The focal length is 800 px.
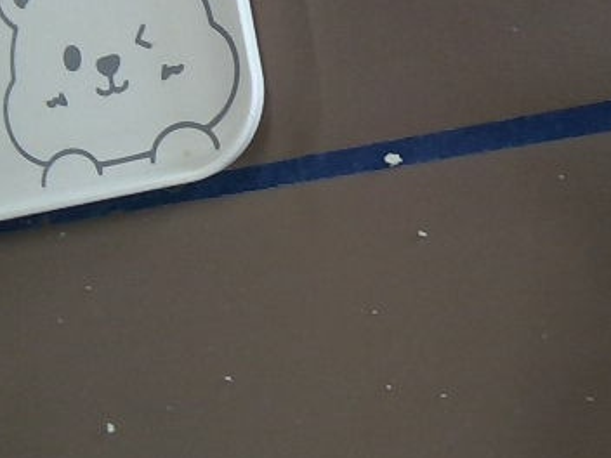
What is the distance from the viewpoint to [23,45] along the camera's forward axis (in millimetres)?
352

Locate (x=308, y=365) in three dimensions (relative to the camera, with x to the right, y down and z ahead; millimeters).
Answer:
(1, 51, 310)

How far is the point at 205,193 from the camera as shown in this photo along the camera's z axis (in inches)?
12.64

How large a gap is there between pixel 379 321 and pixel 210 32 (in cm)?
12.7

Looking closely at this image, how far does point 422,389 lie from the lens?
290 mm

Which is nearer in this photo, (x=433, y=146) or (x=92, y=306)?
(x=433, y=146)

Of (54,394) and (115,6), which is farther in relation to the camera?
(54,394)

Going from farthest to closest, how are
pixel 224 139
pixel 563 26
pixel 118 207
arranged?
pixel 118 207, pixel 224 139, pixel 563 26

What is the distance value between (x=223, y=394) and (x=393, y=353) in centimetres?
7.5

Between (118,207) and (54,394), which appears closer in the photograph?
(118,207)

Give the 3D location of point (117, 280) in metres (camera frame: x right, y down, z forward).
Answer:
(-0.077, 0.020, 0.346)

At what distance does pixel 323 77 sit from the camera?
293 mm

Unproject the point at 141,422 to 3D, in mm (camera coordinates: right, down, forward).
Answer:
(-66, 79, 348)

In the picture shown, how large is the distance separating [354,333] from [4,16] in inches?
8.01

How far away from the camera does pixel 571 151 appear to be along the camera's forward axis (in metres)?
0.255

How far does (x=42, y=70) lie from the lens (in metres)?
0.349

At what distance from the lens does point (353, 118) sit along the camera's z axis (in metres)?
0.289

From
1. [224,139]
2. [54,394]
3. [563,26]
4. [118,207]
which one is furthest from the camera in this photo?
[54,394]

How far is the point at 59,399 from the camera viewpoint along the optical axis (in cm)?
36.7

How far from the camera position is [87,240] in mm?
350

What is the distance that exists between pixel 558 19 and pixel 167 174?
0.161 m

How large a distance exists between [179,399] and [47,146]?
0.119 meters

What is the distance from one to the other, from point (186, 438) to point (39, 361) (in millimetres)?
79
